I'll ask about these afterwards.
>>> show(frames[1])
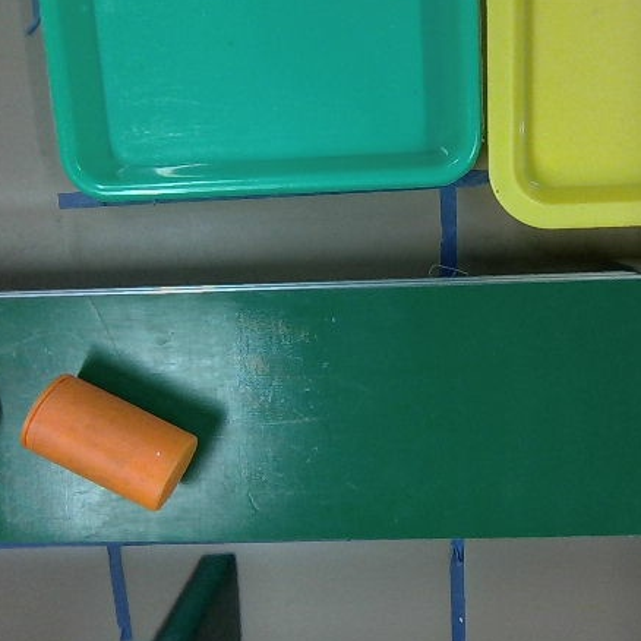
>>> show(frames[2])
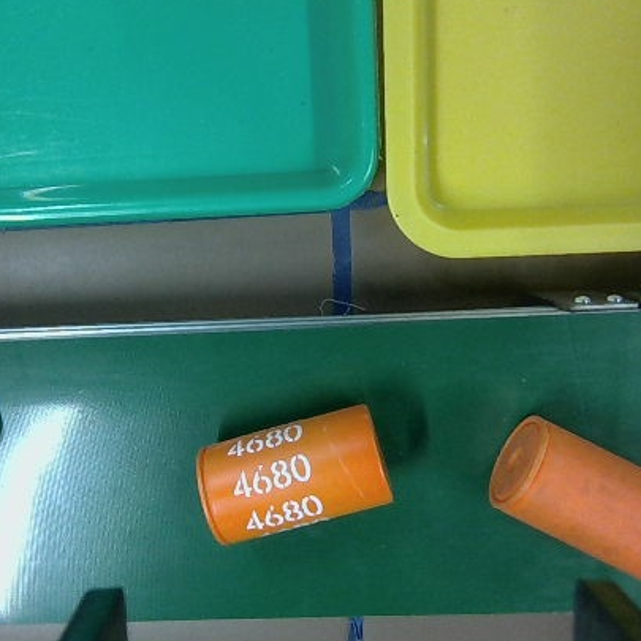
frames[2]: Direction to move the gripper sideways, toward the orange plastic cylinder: right.
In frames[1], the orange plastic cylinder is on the left.
